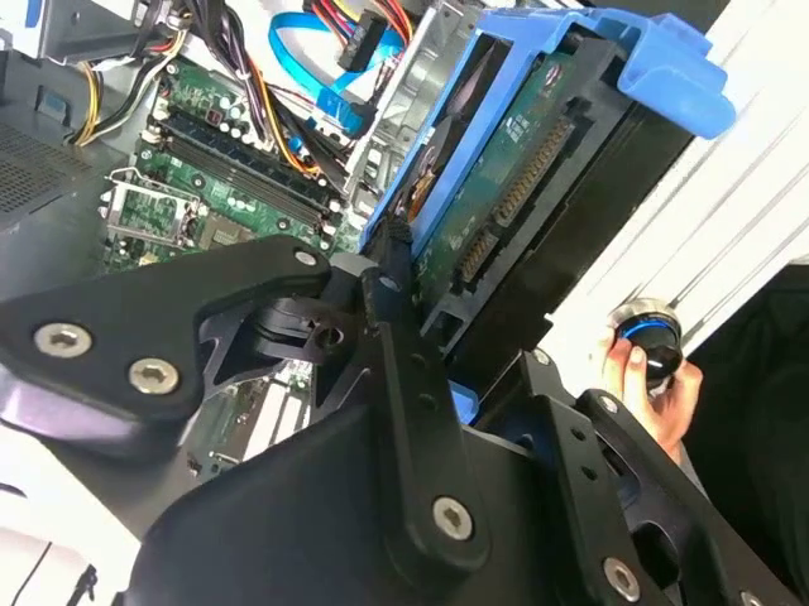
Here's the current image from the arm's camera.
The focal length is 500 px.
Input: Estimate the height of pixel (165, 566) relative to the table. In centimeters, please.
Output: 37.9 cm.
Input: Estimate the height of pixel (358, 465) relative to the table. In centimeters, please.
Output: 35.8 cm.
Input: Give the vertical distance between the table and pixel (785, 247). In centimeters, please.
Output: 0.0 cm.
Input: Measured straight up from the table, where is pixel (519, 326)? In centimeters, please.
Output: 31.0 cm.
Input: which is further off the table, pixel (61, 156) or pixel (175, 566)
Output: Pixel (175, 566).
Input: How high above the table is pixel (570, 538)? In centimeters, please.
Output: 36.5 cm.
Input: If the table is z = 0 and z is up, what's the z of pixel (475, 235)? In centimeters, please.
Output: 30.0 cm.
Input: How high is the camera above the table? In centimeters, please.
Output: 40.8 cm.
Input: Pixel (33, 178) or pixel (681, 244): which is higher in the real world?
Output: Pixel (33, 178).
